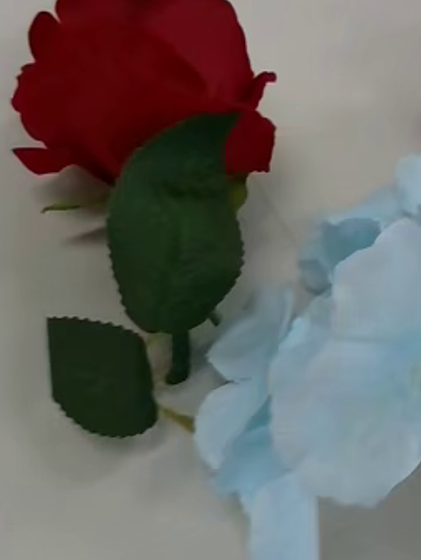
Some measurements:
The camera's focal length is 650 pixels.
<question>Can you measure the blue flower located at (400, 378) to the red rose located at (135, 68)?
(A) 206mm (B) 120mm</question>
<answer>B</answer>
<question>I'm wondering how far pixel (282, 247) is from pixel (317, 386).
(A) 25mm (B) 119mm (C) 71mm (D) 42mm</question>
<answer>B</answer>
<question>camera to the blue flower located at (400, 378) distance pls
(A) 239mm (B) 136mm</question>
<answer>B</answer>
<question>From where the camera stands, is the red rose located at (135, 68) or pixel (282, 247) closer?
(A) pixel (282, 247) (B) the red rose located at (135, 68)</question>
<answer>B</answer>
<question>Could you figure out which of pixel (103, 542) and pixel (400, 443) is farther away?
(A) pixel (103, 542) (B) pixel (400, 443)</question>
<answer>A</answer>
<question>From where this photo was taken, how far away is pixel (322, 40)?
(A) 305mm (B) 155mm</question>
<answer>A</answer>
